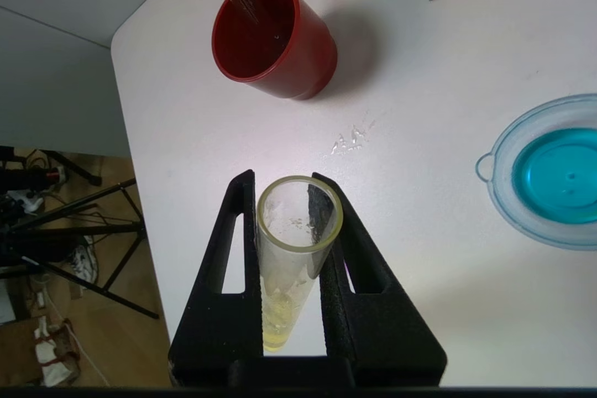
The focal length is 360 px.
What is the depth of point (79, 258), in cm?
190.3
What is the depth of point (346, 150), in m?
0.325
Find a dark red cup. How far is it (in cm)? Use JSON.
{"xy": [262, 42], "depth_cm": 33.3}
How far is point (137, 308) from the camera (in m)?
1.542
